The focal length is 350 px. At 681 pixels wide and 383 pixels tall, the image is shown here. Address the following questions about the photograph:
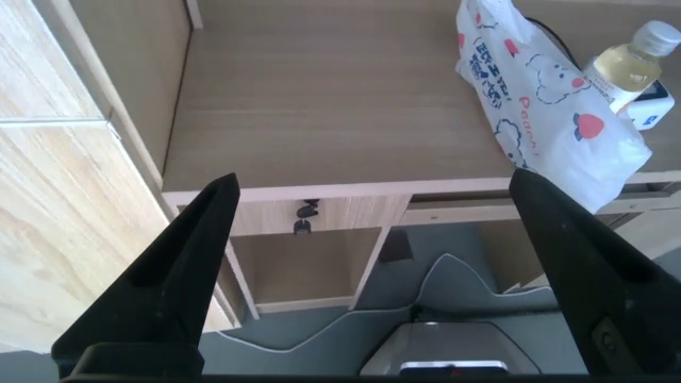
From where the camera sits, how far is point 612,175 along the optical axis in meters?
0.38

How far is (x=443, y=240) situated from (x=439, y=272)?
0.12m

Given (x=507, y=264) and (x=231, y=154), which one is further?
(x=507, y=264)

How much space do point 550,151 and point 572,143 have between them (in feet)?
0.08

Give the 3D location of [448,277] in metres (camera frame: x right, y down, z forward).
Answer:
(0.349, 0.264, 1.141)

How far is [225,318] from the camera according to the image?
81.8cm

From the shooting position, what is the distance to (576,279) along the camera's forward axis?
0.09m

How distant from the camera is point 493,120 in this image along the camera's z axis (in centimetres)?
48.5

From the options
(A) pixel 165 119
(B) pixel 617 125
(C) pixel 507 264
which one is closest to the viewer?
(B) pixel 617 125

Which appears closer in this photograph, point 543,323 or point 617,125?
point 617,125

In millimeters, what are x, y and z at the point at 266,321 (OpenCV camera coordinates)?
(-217, 362, 1004)

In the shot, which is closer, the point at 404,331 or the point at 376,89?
the point at 376,89

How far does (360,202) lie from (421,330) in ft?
2.17

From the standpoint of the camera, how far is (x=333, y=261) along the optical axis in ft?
3.28

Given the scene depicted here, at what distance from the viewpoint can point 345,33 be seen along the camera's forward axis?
0.61 meters

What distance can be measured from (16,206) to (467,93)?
61.1cm

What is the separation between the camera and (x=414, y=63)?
58.5 cm

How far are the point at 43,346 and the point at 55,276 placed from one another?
44.1 centimetres

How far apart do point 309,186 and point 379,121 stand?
0.499 ft

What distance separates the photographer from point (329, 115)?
1.605ft

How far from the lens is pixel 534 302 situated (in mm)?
1136

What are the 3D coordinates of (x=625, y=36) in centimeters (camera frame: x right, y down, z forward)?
(58.7, -33.2, 71.9)

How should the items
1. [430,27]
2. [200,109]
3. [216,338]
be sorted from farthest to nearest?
[216,338]
[430,27]
[200,109]
